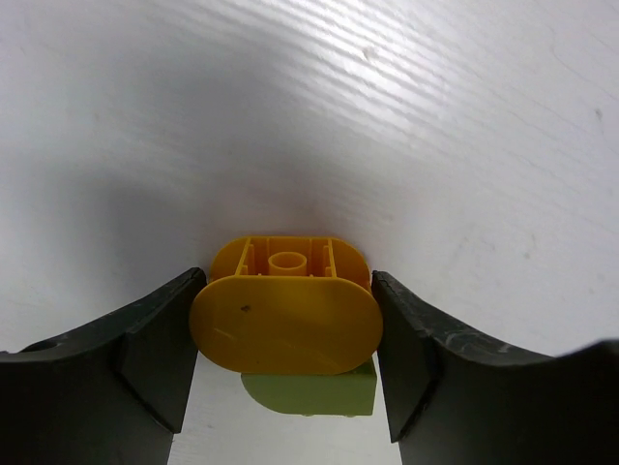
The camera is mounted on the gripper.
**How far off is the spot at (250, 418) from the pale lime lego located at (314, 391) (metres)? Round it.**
About 0.07 metres.

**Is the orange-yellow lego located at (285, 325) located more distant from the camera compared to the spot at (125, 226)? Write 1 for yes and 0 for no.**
0

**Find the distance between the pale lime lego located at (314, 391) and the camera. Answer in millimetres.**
About 133 millimetres.

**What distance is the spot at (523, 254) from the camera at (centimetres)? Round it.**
About 16 centimetres.

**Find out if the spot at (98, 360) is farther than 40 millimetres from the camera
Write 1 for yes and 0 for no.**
1

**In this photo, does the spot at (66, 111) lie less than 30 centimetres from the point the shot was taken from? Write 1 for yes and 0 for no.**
1

